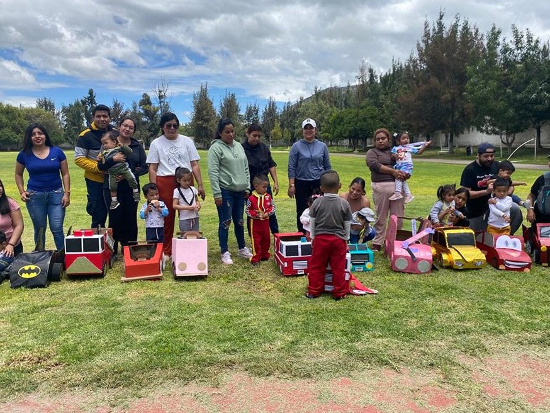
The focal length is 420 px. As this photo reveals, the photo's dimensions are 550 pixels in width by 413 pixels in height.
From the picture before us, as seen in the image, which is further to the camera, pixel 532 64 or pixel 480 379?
pixel 532 64

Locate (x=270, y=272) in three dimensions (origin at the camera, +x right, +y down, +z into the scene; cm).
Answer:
(-5, 88, 565)

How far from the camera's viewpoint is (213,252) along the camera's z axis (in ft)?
22.3

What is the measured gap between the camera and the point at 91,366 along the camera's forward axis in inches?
126

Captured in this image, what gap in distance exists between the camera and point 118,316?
13.6 ft

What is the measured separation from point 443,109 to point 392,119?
27.2ft

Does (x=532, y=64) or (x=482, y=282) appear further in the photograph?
(x=532, y=64)

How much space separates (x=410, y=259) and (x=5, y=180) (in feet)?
63.9

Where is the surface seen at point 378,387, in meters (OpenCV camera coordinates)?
(0.72, 1.27, 2.94)

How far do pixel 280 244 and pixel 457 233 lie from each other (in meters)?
2.44

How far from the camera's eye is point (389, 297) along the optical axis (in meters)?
4.61

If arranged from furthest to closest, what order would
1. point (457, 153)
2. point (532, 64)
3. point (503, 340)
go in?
point (457, 153), point (532, 64), point (503, 340)

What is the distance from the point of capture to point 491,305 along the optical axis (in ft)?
14.2

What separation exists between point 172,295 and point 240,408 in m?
2.23

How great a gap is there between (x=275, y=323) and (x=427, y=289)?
6.45 feet

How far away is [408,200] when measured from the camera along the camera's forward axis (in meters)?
6.61

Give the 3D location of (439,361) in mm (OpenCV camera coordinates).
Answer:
(1275, 1197, 3262)

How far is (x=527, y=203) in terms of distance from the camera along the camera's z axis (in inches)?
241

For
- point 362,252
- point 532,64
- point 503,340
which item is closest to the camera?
point 503,340

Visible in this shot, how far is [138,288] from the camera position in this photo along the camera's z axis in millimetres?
5011

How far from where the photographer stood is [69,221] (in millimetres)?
9507

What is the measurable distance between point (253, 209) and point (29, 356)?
321 cm

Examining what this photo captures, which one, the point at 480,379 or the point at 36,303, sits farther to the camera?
the point at 36,303
